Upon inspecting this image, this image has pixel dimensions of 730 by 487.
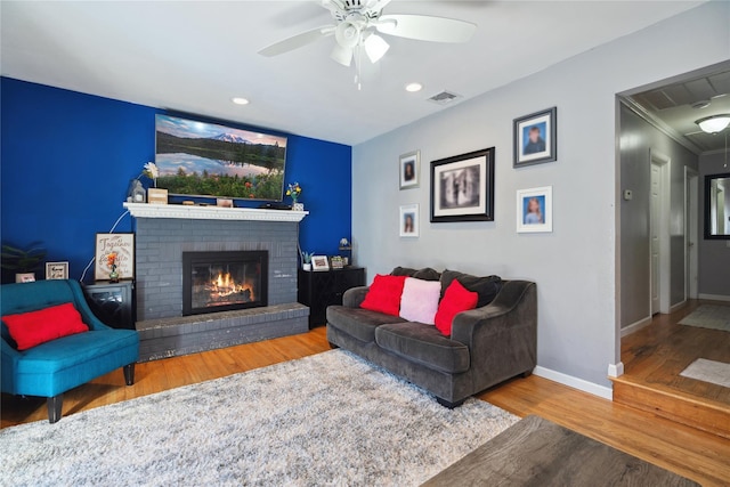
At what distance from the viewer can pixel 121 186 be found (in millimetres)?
3662

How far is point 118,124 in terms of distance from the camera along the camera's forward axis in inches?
143

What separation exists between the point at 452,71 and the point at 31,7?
296cm

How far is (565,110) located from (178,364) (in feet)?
13.8

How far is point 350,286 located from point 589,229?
310 cm

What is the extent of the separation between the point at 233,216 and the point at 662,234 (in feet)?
18.2

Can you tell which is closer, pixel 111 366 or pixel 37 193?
pixel 111 366

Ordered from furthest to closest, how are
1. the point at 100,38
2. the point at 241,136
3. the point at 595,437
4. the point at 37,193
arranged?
the point at 241,136 → the point at 37,193 → the point at 100,38 → the point at 595,437

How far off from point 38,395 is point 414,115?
413 cm

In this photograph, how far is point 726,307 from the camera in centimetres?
483

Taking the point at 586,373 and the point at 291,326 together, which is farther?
the point at 291,326

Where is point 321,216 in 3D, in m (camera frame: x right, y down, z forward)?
(-0.67, -0.42, 5.13)

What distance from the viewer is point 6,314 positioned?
8.27 ft

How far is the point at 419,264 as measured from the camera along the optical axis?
13.7 feet

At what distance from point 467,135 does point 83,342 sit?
3811 millimetres

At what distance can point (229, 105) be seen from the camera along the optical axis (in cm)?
374

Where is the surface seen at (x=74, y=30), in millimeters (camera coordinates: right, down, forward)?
(-2020, -1484, 2348)

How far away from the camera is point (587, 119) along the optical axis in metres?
2.66

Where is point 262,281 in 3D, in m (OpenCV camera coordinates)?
(-1.35, 0.50, 4.46)

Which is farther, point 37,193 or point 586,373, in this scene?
point 37,193

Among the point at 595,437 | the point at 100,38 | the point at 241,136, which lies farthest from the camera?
the point at 241,136

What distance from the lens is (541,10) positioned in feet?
7.05

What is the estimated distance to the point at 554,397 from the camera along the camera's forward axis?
8.45ft
